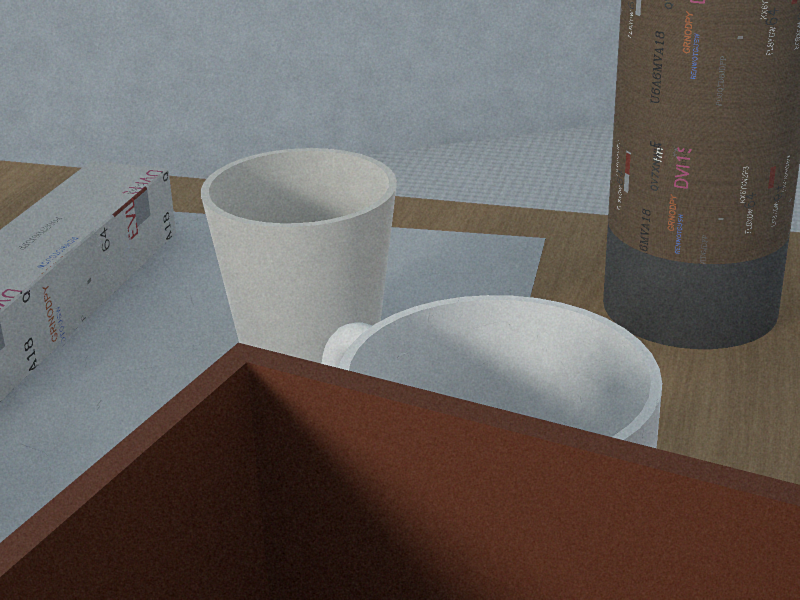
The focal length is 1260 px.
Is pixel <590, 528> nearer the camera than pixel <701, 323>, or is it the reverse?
Pixel <590, 528>

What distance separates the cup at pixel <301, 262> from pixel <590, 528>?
21.0 centimeters

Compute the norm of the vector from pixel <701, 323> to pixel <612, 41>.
270.1 centimeters

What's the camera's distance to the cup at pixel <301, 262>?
45.5 centimeters

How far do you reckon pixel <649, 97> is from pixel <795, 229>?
228.6 centimeters

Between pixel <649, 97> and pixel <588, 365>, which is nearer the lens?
Pixel <588, 365>

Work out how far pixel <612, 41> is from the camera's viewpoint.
311.3 centimeters

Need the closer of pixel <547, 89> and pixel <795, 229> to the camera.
Pixel <795, 229>

